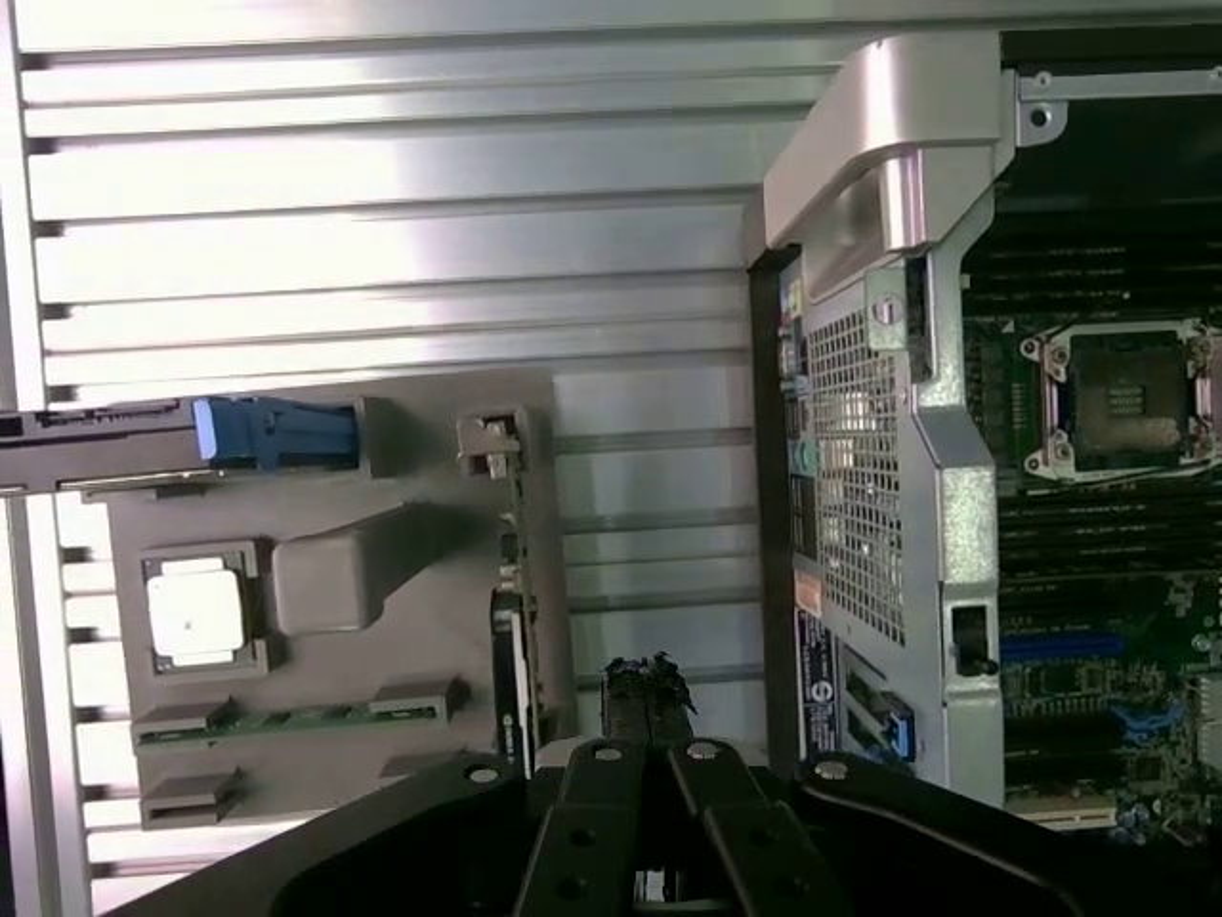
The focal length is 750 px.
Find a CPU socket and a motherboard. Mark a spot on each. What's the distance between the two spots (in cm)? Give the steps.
CPU socket: at (1127, 390), depth: about 35.7 cm
Motherboard: at (1093, 310), depth: about 35.6 cm
Difference in the image plane: about 4.2 cm
Depth difference = 35.7 - 35.6 = 0.1 cm
Straight-line distance = sqrt(difference in the image plane^2 + depth difference^2) = sqrt(4.2^2 + 0.1^2) = 4.2 cm
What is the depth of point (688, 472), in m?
0.38
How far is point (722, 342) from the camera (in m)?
0.37
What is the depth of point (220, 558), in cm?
35.3
